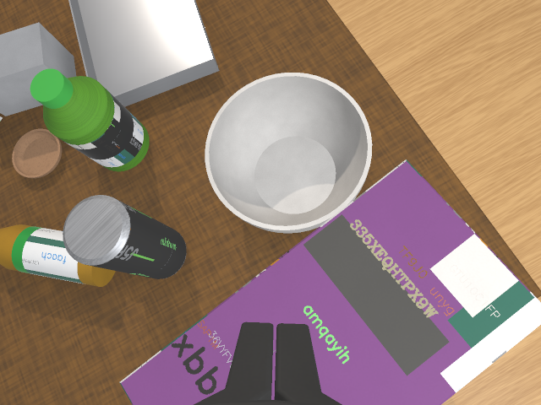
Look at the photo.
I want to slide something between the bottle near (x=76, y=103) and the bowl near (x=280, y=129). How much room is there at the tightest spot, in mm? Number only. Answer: 92
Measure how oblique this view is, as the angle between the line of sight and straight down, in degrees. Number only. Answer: 17
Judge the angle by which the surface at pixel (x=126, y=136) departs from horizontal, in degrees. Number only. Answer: 90
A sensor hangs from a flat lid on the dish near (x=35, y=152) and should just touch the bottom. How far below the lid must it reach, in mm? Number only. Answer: 9
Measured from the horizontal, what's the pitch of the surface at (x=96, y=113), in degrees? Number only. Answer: 55
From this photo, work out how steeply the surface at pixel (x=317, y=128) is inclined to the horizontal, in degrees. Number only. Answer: 56
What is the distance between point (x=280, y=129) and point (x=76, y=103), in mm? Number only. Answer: 192
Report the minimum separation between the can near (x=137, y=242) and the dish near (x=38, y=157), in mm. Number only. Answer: 132
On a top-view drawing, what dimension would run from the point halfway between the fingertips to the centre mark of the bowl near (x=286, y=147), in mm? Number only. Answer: 150
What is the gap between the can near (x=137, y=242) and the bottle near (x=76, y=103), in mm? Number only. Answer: 75
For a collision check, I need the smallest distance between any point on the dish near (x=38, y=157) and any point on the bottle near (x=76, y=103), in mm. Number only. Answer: 35
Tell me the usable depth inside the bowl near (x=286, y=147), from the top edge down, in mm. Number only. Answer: 74
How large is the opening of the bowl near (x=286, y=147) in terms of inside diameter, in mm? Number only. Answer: 136
